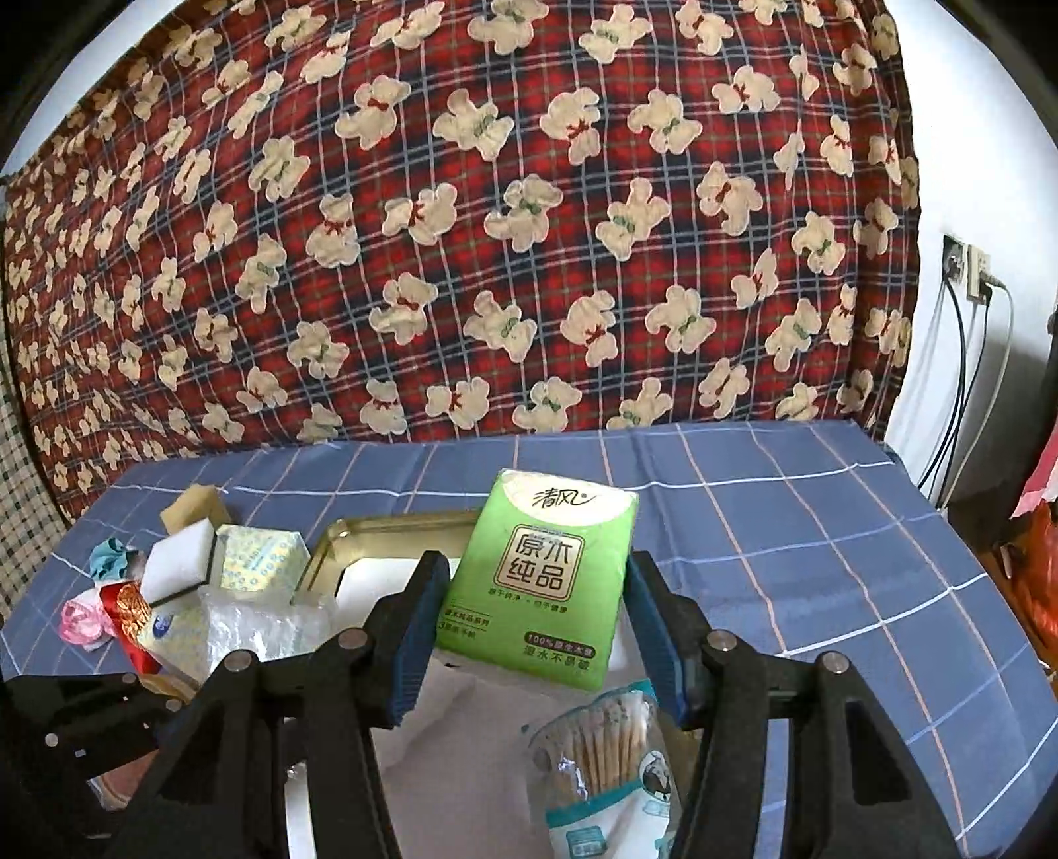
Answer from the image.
How wide should I open the fingers to get around the green tissue pack at pixel (534, 595)?
(A) 4.6 centimeters (B) 9.7 centimeters
Answer: (A)
